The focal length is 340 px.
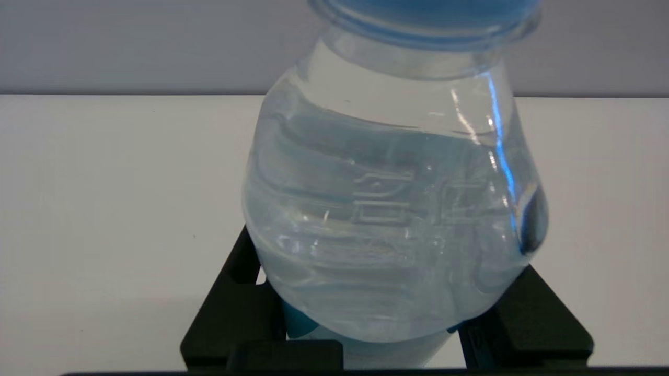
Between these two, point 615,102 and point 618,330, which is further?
point 615,102

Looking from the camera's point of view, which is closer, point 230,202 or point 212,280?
point 212,280

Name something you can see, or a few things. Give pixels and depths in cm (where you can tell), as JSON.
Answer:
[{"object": "grey wall", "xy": [130, 42], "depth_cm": 26.6}, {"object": "soda water", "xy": [392, 219]}, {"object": "white tabletop", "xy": [104, 198], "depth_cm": 21.5}]

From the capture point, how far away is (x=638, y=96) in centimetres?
34.9

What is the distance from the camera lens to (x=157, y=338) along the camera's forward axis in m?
0.160

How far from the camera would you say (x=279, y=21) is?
0.867 ft

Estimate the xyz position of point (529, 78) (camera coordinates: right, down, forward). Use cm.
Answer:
(18.3, -11.0, 32.2)

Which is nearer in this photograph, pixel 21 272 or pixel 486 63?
pixel 21 272

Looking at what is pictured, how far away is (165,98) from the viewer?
29.2 cm

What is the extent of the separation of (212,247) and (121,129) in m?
0.142

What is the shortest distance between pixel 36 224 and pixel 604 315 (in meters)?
0.329

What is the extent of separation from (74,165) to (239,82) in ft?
0.463

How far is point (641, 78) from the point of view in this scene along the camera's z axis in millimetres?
332

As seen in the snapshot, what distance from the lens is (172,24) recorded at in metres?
0.258

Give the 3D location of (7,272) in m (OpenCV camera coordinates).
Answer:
(-0.176, 0.042, 0.177)

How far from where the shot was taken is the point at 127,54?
10.72 inches

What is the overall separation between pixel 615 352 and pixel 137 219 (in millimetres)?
274

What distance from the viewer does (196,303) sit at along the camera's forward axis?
0.173 meters
